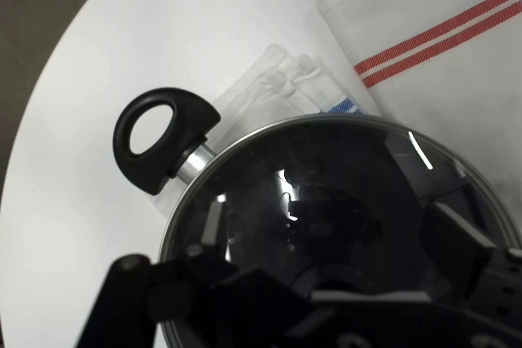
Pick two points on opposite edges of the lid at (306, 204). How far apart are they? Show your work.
Real size ~ 21.5 cm
Opposite edges: (179, 202), (505, 209)
Size in pixels = sqrt((505 - 179)**2 + (209 - 202)**2) = 326 px
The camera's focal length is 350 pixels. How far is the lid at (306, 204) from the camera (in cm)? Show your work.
Distance from the camera = focal length * real size / size in pixels = 350 * 21.5 / 326 = 23.1 cm
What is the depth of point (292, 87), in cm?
34.1
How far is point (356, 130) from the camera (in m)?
0.237
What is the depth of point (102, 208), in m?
0.381
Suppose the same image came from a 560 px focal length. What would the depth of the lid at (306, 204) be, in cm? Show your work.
Distance from the camera = focal length * real size / size in pixels = 560 * 21.5 / 326 = 36.9 cm
